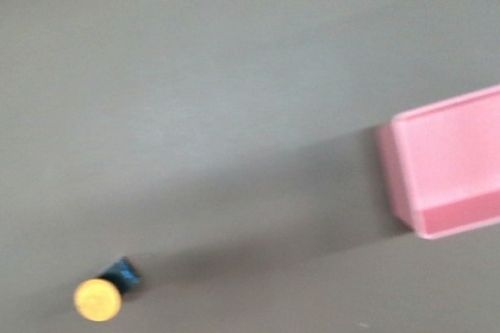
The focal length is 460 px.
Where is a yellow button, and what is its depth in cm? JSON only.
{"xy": [97, 296], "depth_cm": 40.5}
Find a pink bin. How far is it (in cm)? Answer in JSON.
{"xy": [473, 161], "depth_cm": 44.3}
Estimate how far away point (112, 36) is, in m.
0.444
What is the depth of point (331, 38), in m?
0.433
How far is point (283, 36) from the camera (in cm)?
43.5
